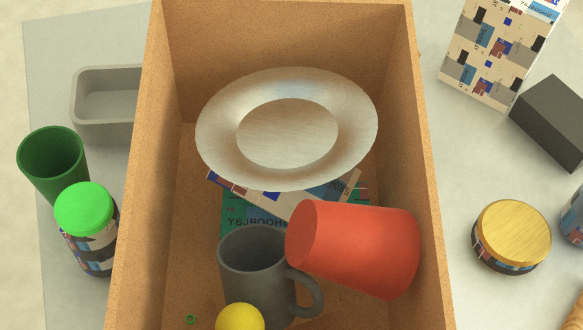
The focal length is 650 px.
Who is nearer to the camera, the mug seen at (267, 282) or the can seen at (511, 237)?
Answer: the mug
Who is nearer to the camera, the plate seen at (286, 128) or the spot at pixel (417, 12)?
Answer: the plate seen at (286, 128)
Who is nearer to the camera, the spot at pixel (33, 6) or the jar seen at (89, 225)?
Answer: the jar seen at (89, 225)
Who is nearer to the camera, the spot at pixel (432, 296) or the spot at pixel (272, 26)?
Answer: the spot at pixel (432, 296)
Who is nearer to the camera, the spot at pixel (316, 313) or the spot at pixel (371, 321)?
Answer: the spot at pixel (316, 313)
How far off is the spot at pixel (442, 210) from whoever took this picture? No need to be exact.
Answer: 79 centimetres
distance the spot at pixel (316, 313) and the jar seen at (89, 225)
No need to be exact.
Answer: 23 centimetres
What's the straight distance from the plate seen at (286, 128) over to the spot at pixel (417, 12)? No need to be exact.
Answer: 40 centimetres
